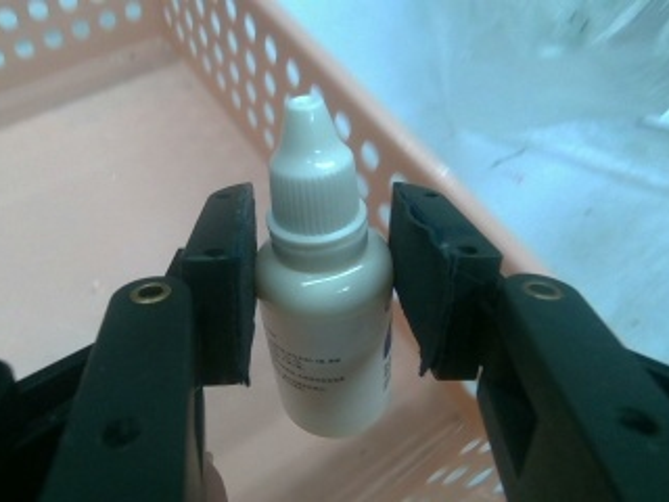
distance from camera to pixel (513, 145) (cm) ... 25
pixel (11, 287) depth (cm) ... 18
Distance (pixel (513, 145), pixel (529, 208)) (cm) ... 4
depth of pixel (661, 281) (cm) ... 22
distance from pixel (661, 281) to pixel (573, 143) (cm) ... 8
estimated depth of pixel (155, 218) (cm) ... 21
